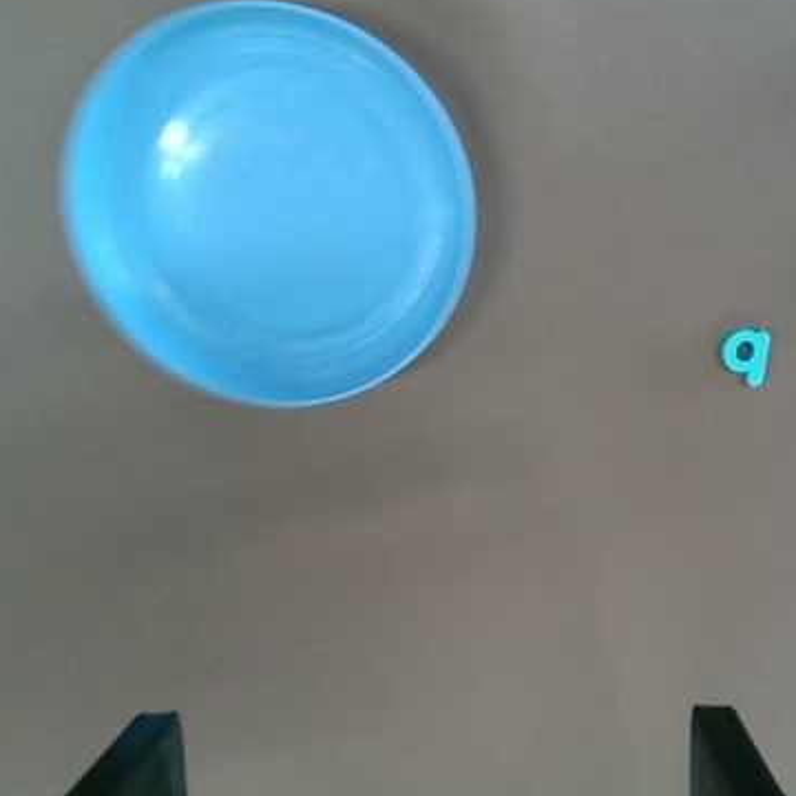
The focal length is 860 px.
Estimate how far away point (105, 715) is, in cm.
55.5
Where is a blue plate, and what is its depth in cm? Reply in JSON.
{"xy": [270, 186], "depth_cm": 43.4}
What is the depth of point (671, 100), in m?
0.428
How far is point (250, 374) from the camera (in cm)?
45.9
